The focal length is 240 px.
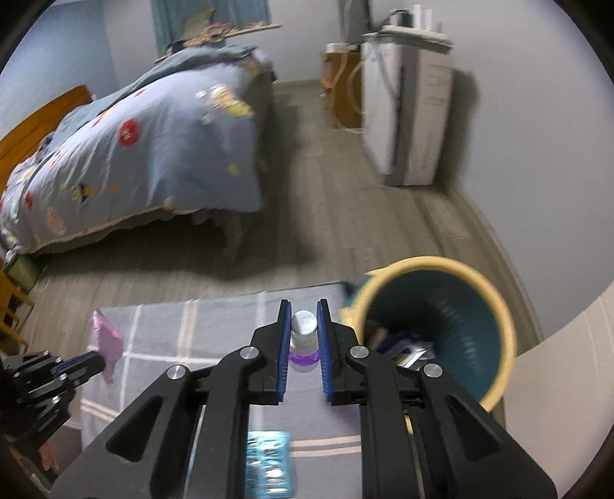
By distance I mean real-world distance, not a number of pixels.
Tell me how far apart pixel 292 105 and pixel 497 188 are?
5.812ft

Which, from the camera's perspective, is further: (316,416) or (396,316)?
(396,316)

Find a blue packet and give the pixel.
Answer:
(269,465)

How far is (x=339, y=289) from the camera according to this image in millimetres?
353

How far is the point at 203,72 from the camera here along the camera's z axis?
0.477 metres

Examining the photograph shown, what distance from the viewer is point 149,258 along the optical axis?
758 mm

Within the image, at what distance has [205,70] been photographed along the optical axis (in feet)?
1.629

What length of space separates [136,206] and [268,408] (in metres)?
0.648

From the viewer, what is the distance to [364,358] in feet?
0.233

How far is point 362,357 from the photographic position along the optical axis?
0.234ft

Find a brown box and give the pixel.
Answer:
(338,85)

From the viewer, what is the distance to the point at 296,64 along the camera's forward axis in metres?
2.210

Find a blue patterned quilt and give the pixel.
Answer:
[146,161]

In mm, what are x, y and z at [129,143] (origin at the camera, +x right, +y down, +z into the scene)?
(-469, -290, 455)

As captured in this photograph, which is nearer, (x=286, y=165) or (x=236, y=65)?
(x=236, y=65)

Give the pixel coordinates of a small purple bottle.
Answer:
[304,338]

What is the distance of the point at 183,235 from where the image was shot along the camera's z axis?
81.3 cm

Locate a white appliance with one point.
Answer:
[407,111]

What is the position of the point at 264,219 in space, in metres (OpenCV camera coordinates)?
(-0.138, -0.113, 0.823)

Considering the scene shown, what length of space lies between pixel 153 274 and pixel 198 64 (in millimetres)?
720

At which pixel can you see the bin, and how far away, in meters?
(441,326), 0.399 meters

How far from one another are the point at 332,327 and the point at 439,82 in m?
0.874

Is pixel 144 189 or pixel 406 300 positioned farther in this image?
pixel 144 189
